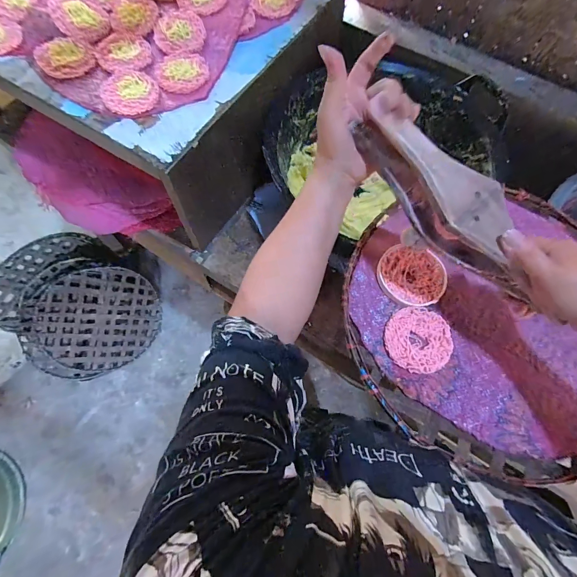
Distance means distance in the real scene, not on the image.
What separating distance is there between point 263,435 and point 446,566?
131 mm

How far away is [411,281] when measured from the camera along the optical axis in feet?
1.34

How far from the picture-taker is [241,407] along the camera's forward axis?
0.22m

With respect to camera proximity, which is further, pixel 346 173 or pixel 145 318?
pixel 145 318

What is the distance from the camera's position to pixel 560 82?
2.337 ft

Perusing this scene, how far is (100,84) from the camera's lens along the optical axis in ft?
1.55

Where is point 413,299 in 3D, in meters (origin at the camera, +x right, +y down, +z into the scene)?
(0.156, 0.013, 0.398)

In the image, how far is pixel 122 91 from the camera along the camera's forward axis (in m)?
0.46

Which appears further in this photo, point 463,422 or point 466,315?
point 466,315

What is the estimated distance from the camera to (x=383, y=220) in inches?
17.45

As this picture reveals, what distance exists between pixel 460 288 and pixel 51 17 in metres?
0.72

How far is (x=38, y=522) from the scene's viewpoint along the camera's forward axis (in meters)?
1.10

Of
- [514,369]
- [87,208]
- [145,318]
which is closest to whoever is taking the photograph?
[514,369]

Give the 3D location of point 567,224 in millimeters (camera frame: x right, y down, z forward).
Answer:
(401, -91, 454)

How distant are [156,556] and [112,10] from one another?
720mm

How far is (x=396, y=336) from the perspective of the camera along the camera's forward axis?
0.38m

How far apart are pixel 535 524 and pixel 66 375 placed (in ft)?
4.65

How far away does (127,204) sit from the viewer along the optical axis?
0.69 m

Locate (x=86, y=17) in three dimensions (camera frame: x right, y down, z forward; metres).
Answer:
(-0.313, -0.420, 0.503)

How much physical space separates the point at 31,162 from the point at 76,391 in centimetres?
93.2

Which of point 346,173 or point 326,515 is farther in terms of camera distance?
point 346,173

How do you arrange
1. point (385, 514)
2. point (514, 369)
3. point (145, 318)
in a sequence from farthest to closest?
point (145, 318), point (514, 369), point (385, 514)

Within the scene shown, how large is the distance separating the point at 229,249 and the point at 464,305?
1.425ft
